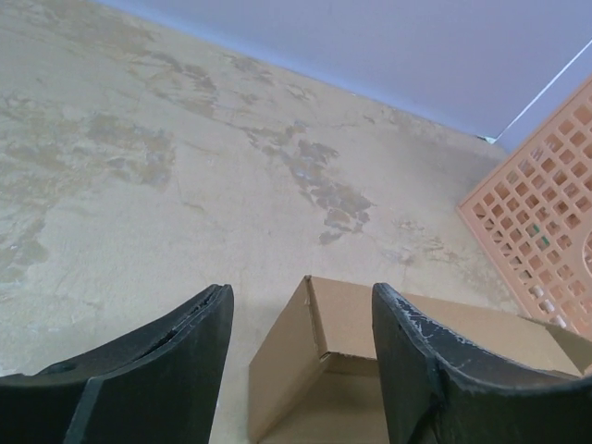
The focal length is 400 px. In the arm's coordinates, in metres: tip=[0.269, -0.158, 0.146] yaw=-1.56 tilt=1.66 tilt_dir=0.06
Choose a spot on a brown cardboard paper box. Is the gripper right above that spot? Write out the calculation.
Brown cardboard paper box: pixel (316, 402)
Where the gripper would land: (198, 426)
Gap right in the picture ≈ 0.074 m
Gap up in the picture ≈ 0.028 m
Picture right, in the arm's axes = (cos(yaw), sin(yaw)) = (cos(-1.56), sin(-1.56)) = (0.011, -1.000)
Picture up, in the arm's axes = (-sin(yaw), cos(yaw)) = (1.000, 0.011)
Move = gap right · picture right + gap up · picture up = 0.074 · (0.011, -1.000) + 0.028 · (1.000, 0.011) = (0.029, -0.074) m
Goal = tip + move = (0.269, -0.158) + (0.029, -0.074) = (0.298, -0.232) m
Distance to move = √(0.029² + (-0.074)²) = 0.079 m
Lined up (within 0.02 m)? 0.079 ≥ 0.02, so no
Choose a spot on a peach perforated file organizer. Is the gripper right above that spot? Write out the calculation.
Peach perforated file organizer: pixel (550, 212)
Where the gripper would land: (198, 426)
Gap right in the picture ≈ 0.330 m
Gap up in the picture ≈ 0.266 m
Picture right, in the arm's axes = (cos(yaw), sin(yaw)) = (cos(-1.56), sin(-1.56)) = (0.011, -1.000)
Picture up, in the arm's axes = (-sin(yaw), cos(yaw)) = (1.000, 0.011)
Move = gap right · picture right + gap up · picture up = 0.330 · (0.011, -1.000) + 0.266 · (1.000, 0.011) = (0.270, -0.327) m
Goal = tip + move = (0.269, -0.158) + (0.270, -0.327) = (0.539, -0.485) m
Distance to move = √(0.270² + (-0.327)²) = 0.424 m
Lined up (within 0.02 m)? 0.424 ≥ 0.02, so no
